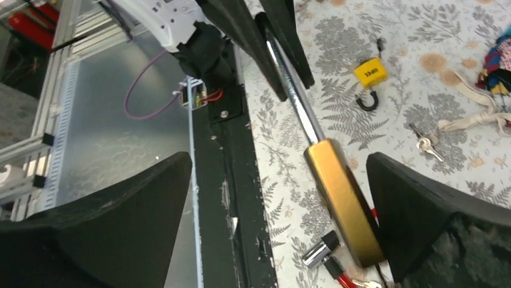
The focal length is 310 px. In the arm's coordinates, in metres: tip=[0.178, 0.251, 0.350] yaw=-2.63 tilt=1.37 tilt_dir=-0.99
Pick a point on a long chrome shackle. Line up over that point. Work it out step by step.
Long chrome shackle: pixel (293, 98)
Spot straight below the gripper: (358, 239)
Error right in the picture: about 0.017 m, after correcting for the viewing angle (in raw pixels, the point is left of the landing spot)
Error up in the picture: about 0.011 m
Picture right, in the arm's axes = (cos(yaw), sin(yaw)) = (cos(-2.63), sin(-2.63)) = (-0.872, -0.490)
Picture up, in the arm's axes = (-sin(yaw), cos(yaw)) = (0.490, -0.872)
Move = error right * picture right + error up * picture up = 0.017 * (-0.872, -0.490) + 0.011 * (0.490, -0.872) = (-0.009, -0.018) m
Target = tip + move = (0.178, 0.251) + (-0.009, -0.018) = (0.169, 0.233) m
Distance to move = sqrt((-0.009)^2 + (-0.018)^2) = 0.02012 m
Lined up before moving (within 0.02 m)? 0.02012 >= 0.02, so no
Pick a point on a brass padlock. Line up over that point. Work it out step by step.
Brass padlock: pixel (343, 206)
Spot straight below the gripper: (358, 239)
Error right in the picture: about 0.031 m, after correcting for the viewing angle (in raw pixels, the point is left of the landing spot)
Error up in the picture: about -0.030 m, after correcting for the viewing angle (in raw pixels, the point is above the landing spot)
Picture right, in the arm's axes = (cos(yaw), sin(yaw)) = (cos(-2.63), sin(-2.63)) = (-0.872, -0.490)
Picture up, in the arm's axes = (-sin(yaw), cos(yaw)) = (0.490, -0.872)
Move = error right * picture right + error up * picture up = 0.031 * (-0.872, -0.490) + (-0.030) * (0.490, -0.872) = (-0.042, 0.011) m
Target = tip + move = (0.178, 0.251) + (-0.042, 0.011) = (0.136, 0.262) m
Distance to move = sqrt((-0.042)^2 + 0.011^2) = 0.043 m
Lined up before moving (within 0.02 m)? 0.043 >= 0.02, so no
